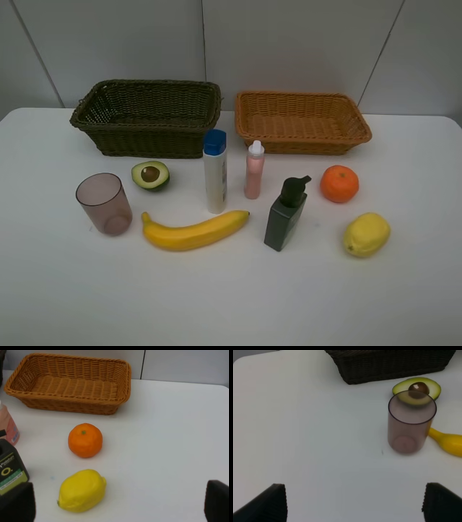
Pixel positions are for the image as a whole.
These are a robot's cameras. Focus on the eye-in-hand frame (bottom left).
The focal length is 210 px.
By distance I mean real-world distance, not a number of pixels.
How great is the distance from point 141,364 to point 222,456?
348 millimetres

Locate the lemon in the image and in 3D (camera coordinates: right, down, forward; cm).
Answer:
(82, 490), at (-5.2, 8.8, 35.5)

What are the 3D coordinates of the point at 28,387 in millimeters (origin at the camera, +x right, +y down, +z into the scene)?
(-233, -134, 589)

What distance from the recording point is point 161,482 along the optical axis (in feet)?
1.41

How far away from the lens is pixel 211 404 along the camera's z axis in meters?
0.61

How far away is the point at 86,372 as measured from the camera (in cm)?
63.4

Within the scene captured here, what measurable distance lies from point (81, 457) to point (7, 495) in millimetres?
367

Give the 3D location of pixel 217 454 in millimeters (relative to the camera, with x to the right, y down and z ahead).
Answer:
(230, 38, 486)

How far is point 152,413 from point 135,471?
0.20 m

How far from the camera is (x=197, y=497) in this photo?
410mm

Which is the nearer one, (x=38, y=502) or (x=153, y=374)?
(x=38, y=502)

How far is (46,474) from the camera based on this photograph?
0.43 m

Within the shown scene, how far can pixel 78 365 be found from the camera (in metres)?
0.63

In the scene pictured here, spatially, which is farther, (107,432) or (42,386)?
(42,386)

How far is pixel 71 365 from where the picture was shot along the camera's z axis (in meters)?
0.63

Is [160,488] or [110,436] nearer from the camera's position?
[160,488]

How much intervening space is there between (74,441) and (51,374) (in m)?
0.31

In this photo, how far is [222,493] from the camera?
0.10 meters
